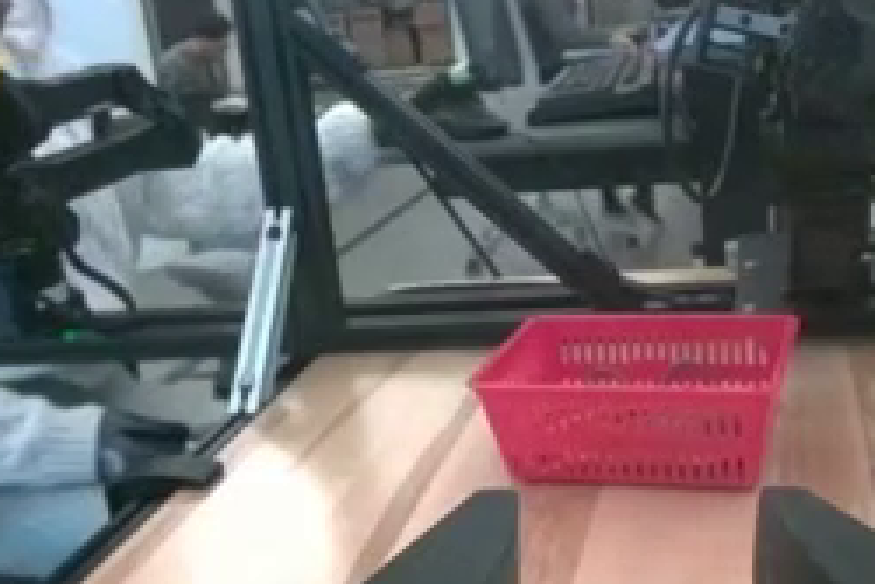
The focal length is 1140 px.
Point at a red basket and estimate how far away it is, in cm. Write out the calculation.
Position in the image: (624, 396)
Edges: (481, 400), (775, 400)
Size in pixels = 775 − 481 = 294 px
Real size ≈ 14.2 cm
Depth = focal length × real size / size in pixels = 1140 × 14.2 / 294 = 55.1 cm
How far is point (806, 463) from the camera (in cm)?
56.9
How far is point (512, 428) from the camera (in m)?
0.566
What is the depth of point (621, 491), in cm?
56.0
